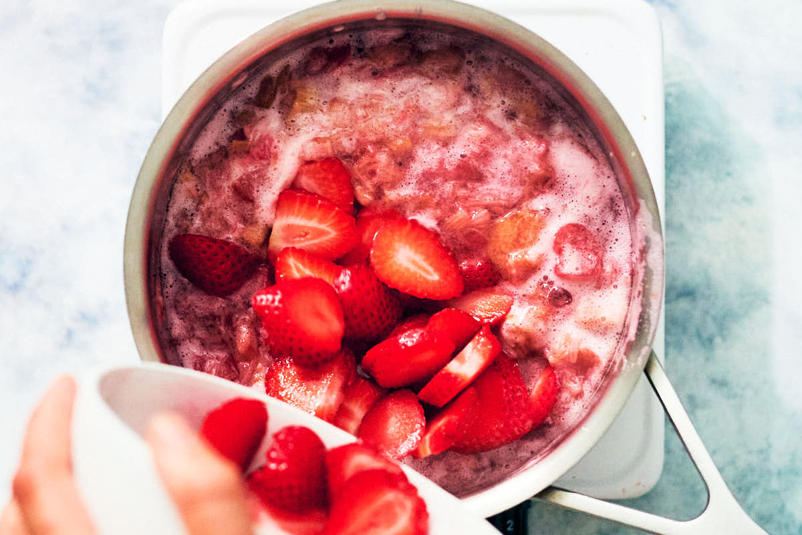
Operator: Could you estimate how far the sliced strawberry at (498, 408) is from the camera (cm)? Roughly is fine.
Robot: 33
